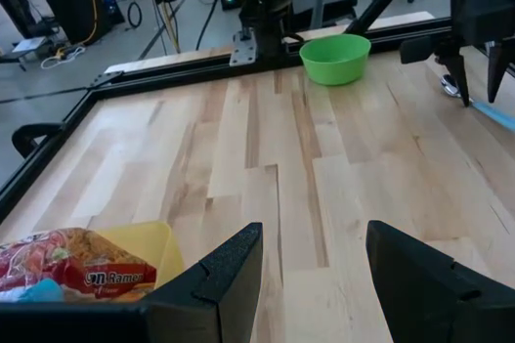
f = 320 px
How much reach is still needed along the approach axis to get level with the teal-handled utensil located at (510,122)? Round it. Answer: approx. 29 centimetres
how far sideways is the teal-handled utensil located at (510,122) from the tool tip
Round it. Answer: right by 26 centimetres
